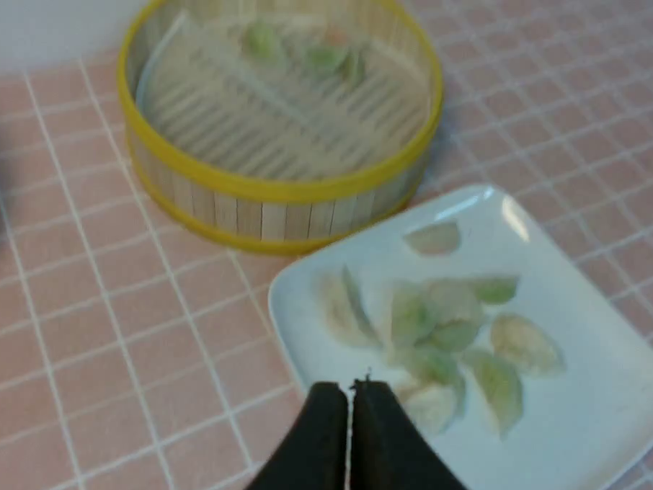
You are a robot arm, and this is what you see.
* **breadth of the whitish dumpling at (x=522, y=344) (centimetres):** 3.4
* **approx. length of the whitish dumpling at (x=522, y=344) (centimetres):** 5.9
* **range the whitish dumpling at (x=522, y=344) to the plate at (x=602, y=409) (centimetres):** 6.9
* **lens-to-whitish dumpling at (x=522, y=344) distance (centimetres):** 47.6
